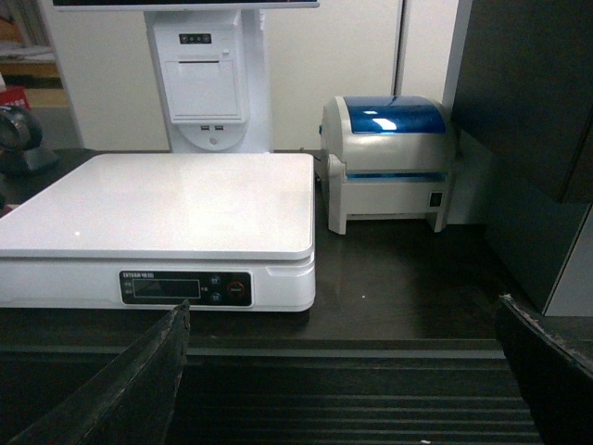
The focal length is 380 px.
Is the white-and-blue printer at pixel 389,158 positioned to the left or right of the gripper in this frame?

Right

Approach-axis distance from fingertips to the white-and-blue printer at pixel 389,158, please.

Around 39.7 centimetres

